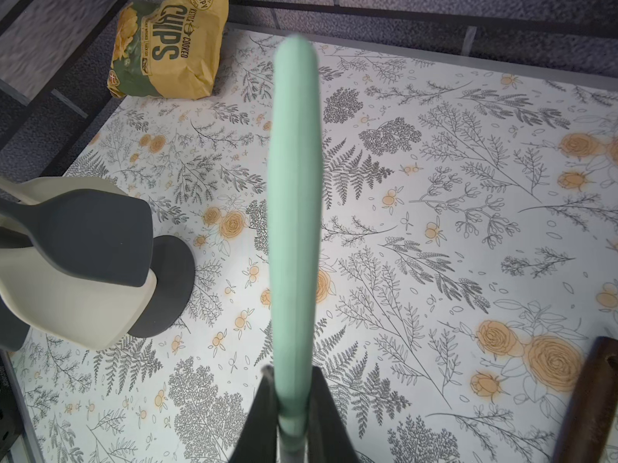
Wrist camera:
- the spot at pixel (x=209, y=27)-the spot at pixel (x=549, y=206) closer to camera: the spot at pixel (x=549, y=206)
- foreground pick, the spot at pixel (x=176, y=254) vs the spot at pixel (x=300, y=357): the spot at pixel (x=300, y=357)
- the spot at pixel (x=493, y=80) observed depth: 338 mm
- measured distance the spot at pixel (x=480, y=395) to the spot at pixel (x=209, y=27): 623 mm
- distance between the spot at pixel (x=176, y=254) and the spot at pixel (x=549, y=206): 441 mm
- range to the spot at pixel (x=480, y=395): 232 mm
